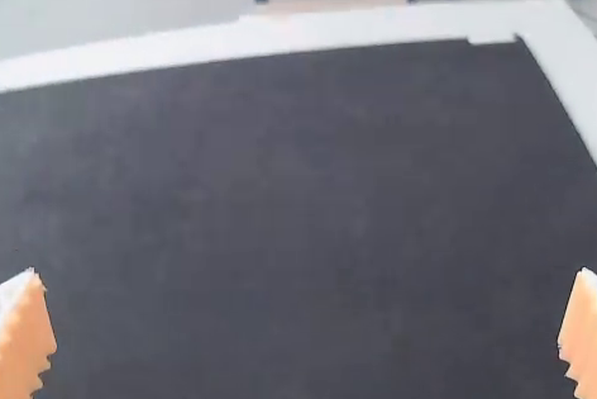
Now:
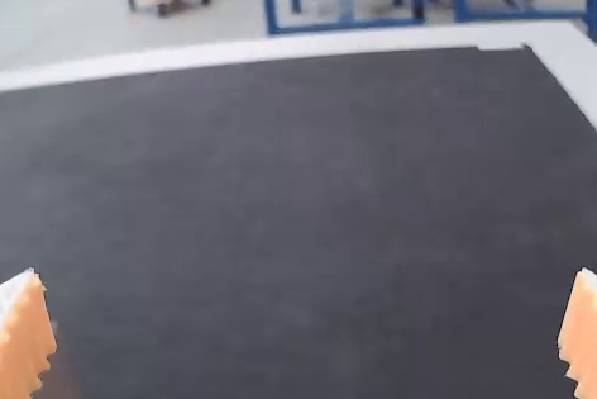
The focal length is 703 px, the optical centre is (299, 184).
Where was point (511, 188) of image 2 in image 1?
[502, 237]
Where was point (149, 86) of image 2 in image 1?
[133, 90]
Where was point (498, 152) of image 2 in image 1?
[490, 188]
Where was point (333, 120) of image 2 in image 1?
[322, 143]
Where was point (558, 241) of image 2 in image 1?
[546, 307]
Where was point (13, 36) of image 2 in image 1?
out of view
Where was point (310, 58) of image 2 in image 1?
[296, 53]
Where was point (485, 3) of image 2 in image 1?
out of view
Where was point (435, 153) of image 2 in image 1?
[426, 190]
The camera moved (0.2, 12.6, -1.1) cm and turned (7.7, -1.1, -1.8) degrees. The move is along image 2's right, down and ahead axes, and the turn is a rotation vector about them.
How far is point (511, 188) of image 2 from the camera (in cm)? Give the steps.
Same point in image 1: (502, 237)
Lens distortion: too large to triangulate
Estimated depth ≈ 57.8 cm
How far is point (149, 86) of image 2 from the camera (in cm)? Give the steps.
Same point in image 1: (133, 90)
Lens distortion: small
Corrected for the turn = (133, 90) rotated by (-7.7, 1.1, 1.8) degrees = (150, 180)
Disparity in y = 180 - 86 = 94 px
Pixels from centre = 180 - 184 = -4 px
Depth = (focal length × move down - pixels from centre × move ahead) / disparity = (703 × 12.6 - (-4) × (-1.1)) / 94 = (8857.8 - 4.4) / 94 = 8853.4 / 94 = 94.2 cm
